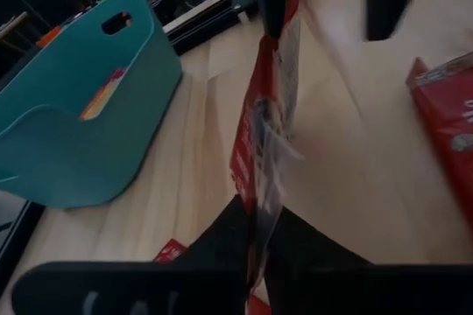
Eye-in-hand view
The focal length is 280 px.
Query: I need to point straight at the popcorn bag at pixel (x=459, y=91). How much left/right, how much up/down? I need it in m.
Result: 0.122 metres to the right and 0.037 metres up to line up with the popcorn bag at pixel (x=459, y=91).
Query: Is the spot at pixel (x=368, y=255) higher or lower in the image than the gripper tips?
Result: The spot at pixel (x=368, y=255) is lower in the image.
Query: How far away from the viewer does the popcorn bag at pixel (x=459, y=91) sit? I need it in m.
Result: 0.162 metres, roughly.
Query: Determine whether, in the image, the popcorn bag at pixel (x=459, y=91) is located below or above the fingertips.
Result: In the image, the popcorn bag at pixel (x=459, y=91) is above the fingertips.
